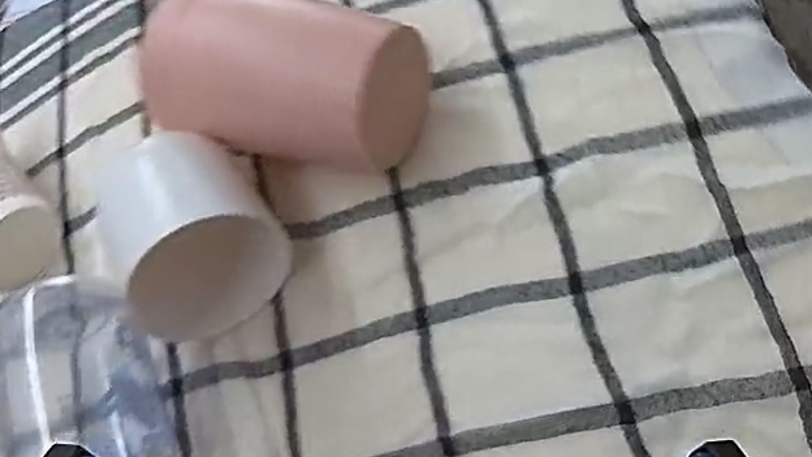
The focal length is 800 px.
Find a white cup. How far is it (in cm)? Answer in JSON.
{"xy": [195, 254], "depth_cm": 29.2}
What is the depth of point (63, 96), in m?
0.447
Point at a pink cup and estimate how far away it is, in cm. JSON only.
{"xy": [267, 72], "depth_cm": 30.0}
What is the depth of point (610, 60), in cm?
31.4
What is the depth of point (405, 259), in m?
0.313
